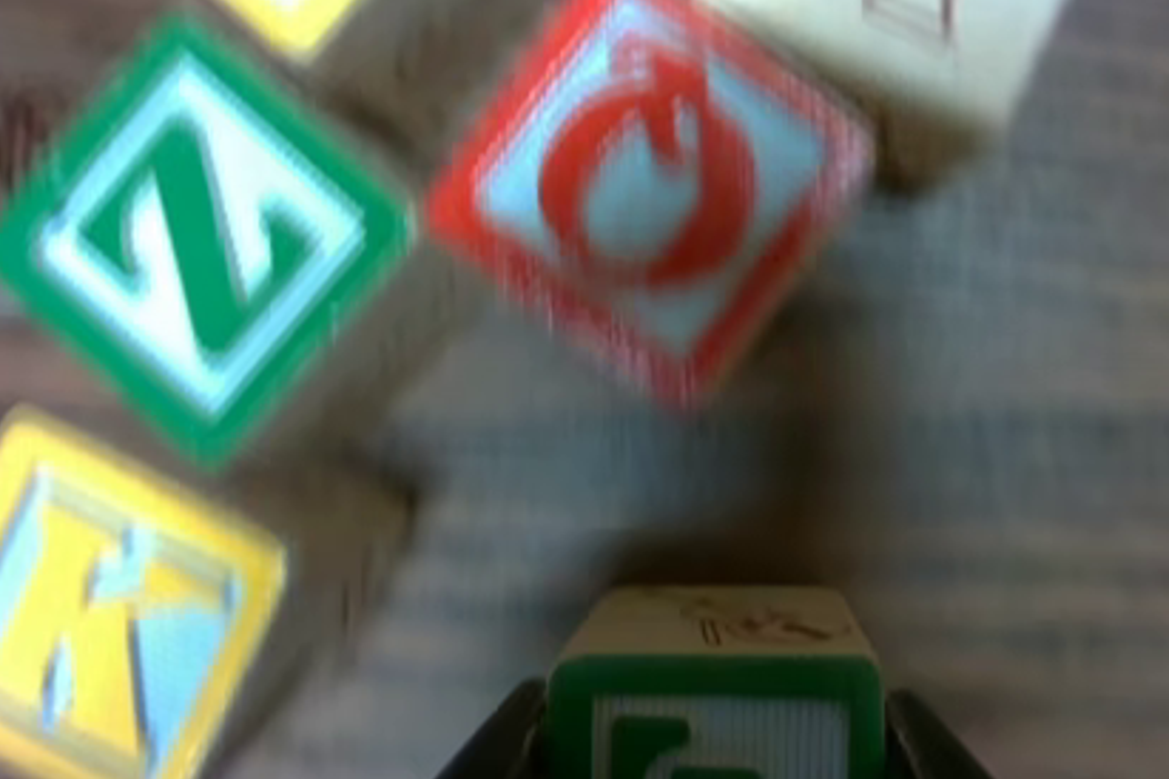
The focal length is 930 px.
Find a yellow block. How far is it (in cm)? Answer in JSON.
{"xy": [103, 598], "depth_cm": 8.3}
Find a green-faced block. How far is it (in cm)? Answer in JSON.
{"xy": [715, 686], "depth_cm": 7.9}
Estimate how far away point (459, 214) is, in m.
0.080
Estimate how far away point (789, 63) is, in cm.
8.0
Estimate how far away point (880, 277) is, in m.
0.109
